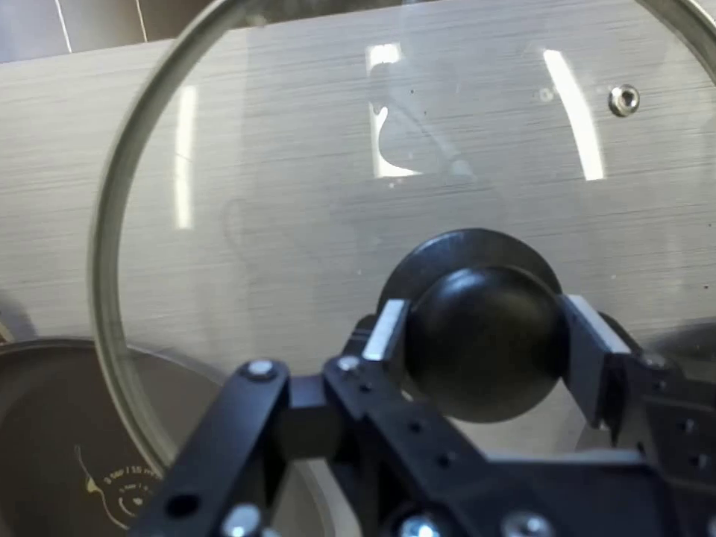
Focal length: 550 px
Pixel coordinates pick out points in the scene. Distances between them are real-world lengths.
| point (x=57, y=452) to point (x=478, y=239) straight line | 383 mm. |
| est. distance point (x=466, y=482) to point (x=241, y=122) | 304 mm. |
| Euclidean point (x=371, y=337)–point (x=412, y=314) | 20 mm. |
